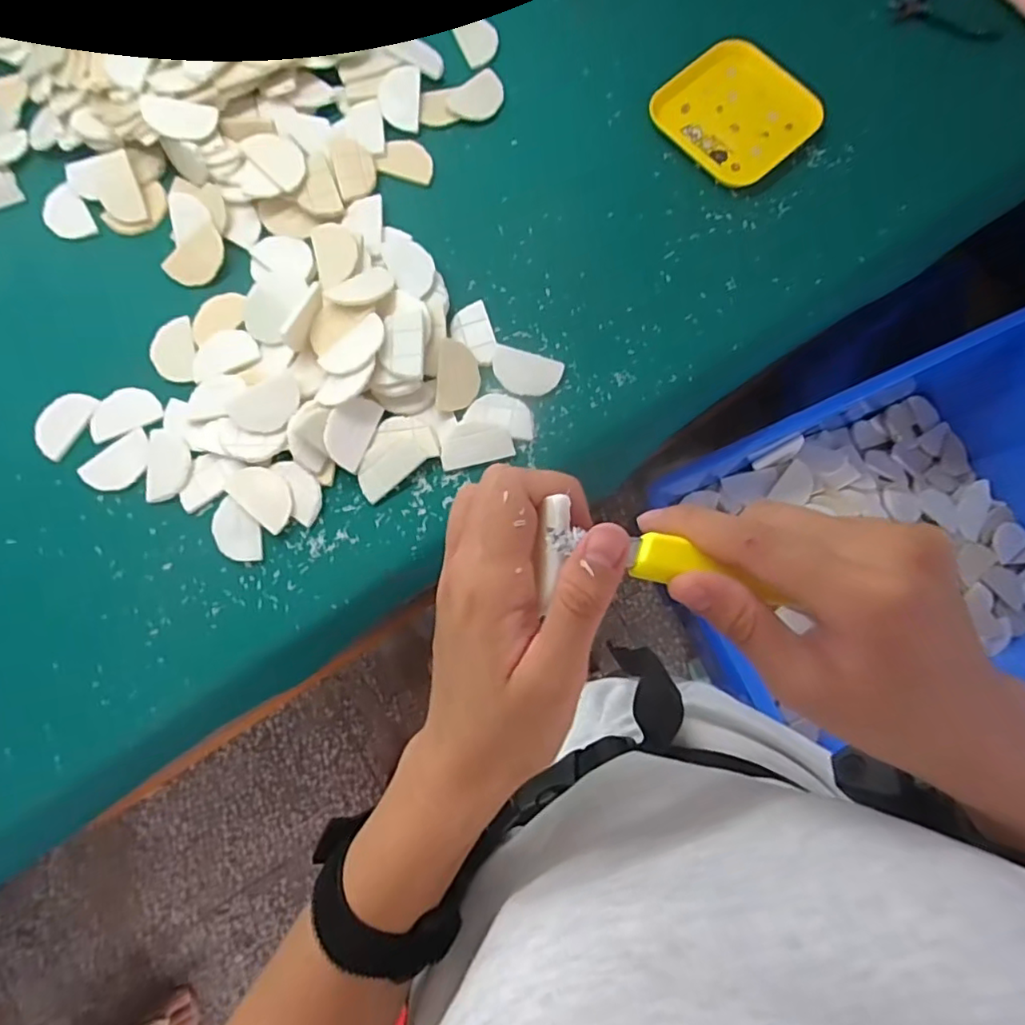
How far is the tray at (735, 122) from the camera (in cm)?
64.0
